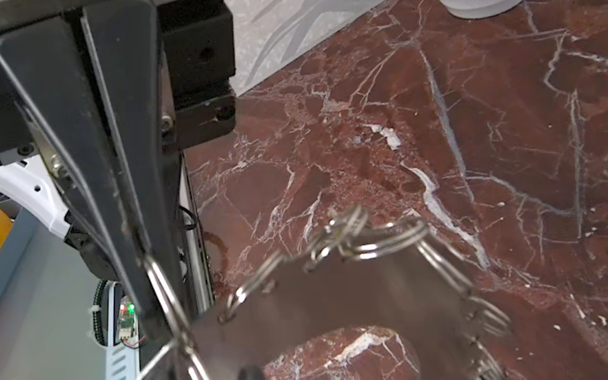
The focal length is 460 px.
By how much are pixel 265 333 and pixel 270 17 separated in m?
0.671

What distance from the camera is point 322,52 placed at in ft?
2.165

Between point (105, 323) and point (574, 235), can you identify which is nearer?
point (574, 235)

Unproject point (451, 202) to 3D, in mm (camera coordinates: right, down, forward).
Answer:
(124, 6, 457)

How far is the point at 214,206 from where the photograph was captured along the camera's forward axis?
57.6cm

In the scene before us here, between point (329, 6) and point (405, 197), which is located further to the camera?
point (329, 6)

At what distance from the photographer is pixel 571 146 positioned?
44.3 centimetres

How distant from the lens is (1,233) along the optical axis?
0.647 m

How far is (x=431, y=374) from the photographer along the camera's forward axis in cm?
13.6

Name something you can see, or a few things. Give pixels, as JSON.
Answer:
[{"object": "keyring", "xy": [378, 298]}]

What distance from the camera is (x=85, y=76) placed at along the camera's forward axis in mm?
112

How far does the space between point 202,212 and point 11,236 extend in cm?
33.7

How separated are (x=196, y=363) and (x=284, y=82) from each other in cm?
58.3

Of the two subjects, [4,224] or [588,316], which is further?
[4,224]

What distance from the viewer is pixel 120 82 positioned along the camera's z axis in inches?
4.43

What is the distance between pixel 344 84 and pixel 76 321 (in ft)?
1.417

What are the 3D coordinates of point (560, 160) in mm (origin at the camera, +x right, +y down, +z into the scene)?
(203, -28, 441)

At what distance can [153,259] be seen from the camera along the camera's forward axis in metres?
0.104
